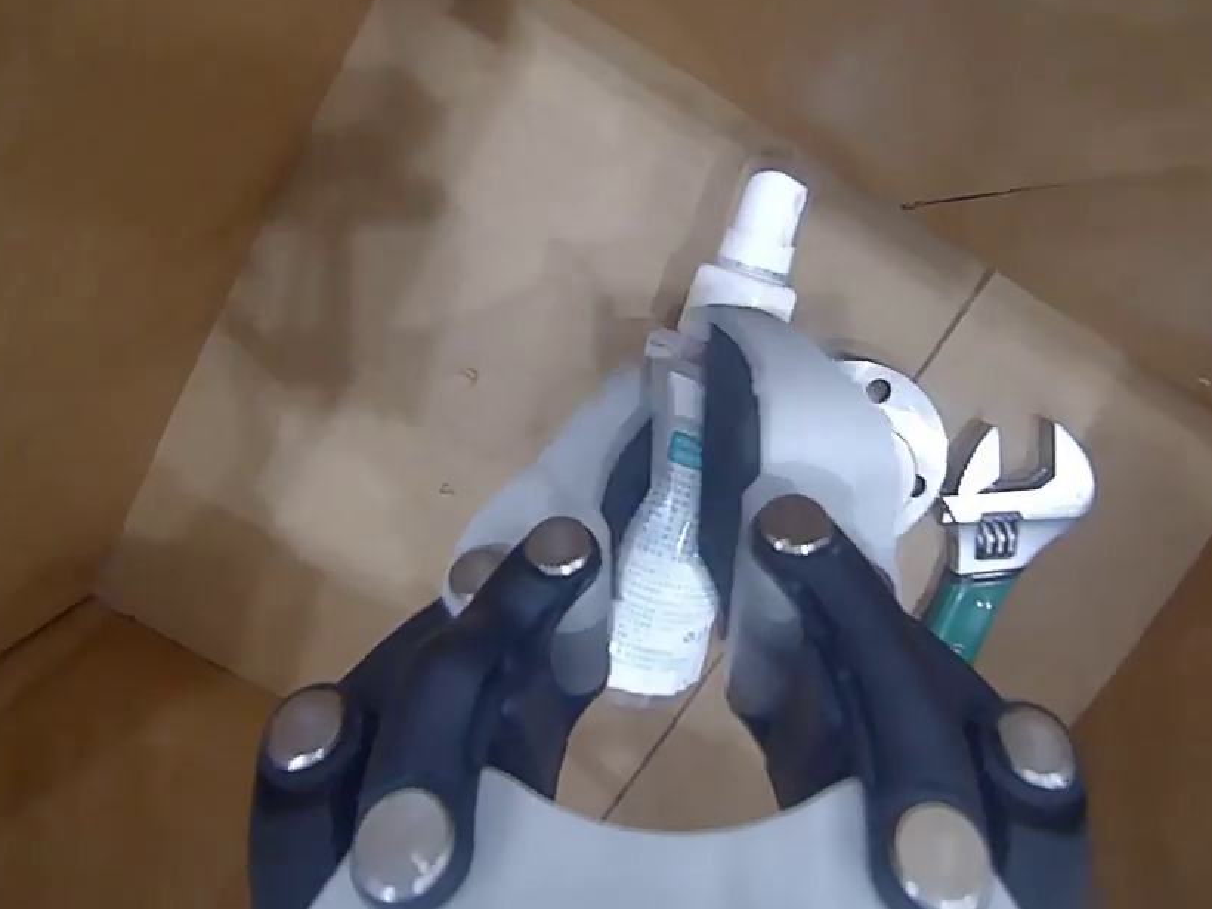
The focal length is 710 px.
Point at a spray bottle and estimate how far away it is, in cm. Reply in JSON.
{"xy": [664, 611], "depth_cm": 16.2}
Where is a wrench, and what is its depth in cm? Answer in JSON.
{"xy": [999, 519], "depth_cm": 19.8}
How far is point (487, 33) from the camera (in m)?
0.181
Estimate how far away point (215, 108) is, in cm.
14.4
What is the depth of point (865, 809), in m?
0.063
